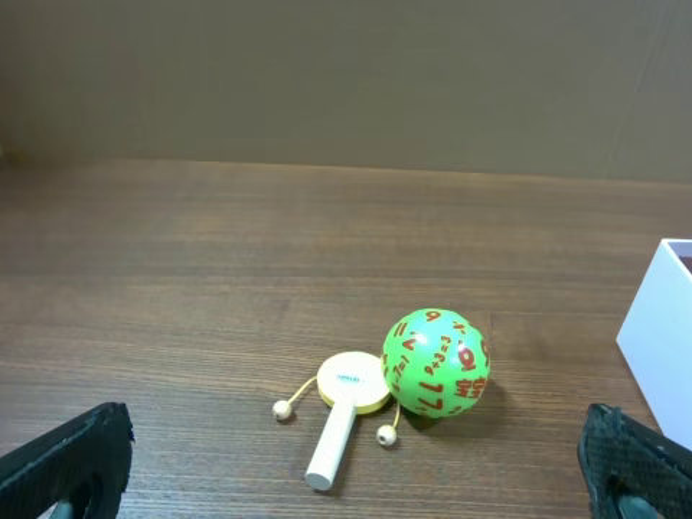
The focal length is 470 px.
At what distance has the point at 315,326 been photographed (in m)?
0.369

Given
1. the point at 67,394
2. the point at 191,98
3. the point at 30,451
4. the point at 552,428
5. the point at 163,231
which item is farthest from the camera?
the point at 191,98

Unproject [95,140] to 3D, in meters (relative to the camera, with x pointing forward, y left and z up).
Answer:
(0.647, 0.342, 0.163)

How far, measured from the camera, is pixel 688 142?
0.562 metres

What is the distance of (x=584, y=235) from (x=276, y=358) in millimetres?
346

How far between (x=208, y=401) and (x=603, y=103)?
54.1cm

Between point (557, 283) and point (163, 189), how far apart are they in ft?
1.485

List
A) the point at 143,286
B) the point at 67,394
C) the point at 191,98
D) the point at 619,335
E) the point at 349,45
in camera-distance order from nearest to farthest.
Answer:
the point at 67,394, the point at 619,335, the point at 143,286, the point at 349,45, the point at 191,98

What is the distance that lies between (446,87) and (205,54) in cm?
29.2

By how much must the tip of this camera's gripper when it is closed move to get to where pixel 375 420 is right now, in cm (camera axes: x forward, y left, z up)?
(20.0, -1.7, -6.8)

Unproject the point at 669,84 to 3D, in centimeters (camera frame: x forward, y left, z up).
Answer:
(52.7, -37.5, 20.3)

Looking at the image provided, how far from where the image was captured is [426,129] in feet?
1.935

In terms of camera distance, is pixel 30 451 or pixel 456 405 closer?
pixel 30 451

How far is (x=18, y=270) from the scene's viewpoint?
43.5 centimetres

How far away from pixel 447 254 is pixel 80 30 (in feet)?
1.673

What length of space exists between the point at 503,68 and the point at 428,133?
114mm

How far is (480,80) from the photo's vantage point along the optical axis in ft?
1.800

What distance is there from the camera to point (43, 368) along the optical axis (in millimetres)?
335

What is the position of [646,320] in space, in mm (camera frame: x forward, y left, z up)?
(311, -205, -42)

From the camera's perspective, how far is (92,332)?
364 mm

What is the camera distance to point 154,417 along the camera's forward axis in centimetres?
29.8

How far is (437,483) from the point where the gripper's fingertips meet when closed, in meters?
0.194

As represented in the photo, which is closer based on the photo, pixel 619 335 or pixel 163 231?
pixel 619 335

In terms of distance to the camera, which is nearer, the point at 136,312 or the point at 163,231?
the point at 136,312

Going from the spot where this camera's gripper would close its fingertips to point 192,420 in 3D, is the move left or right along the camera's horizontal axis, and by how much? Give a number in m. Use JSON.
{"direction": "left", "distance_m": 0.098}

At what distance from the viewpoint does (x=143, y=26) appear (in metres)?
0.555

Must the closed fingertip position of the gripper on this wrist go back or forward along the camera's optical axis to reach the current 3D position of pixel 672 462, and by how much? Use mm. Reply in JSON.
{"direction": "back", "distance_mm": 28}
